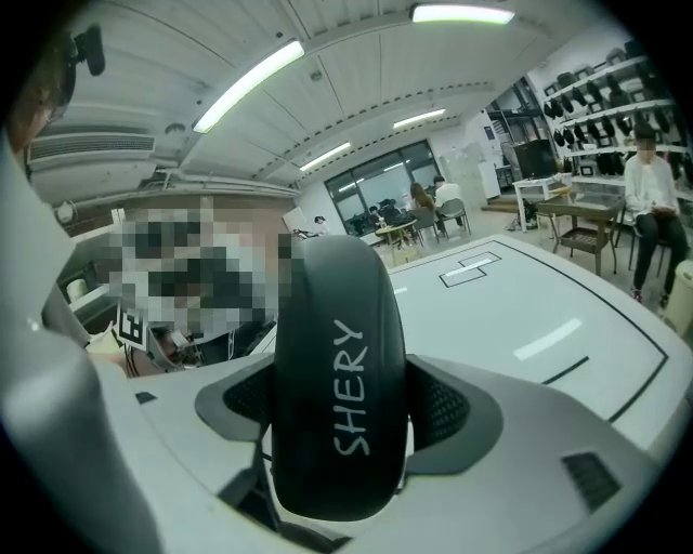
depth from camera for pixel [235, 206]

261 cm.

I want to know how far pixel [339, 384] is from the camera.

Estimated at 7 cm.

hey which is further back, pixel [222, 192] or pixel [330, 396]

That would be pixel [222, 192].

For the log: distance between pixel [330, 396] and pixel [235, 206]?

The distance is about 355 cm.

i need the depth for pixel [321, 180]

I'd say 458 cm.

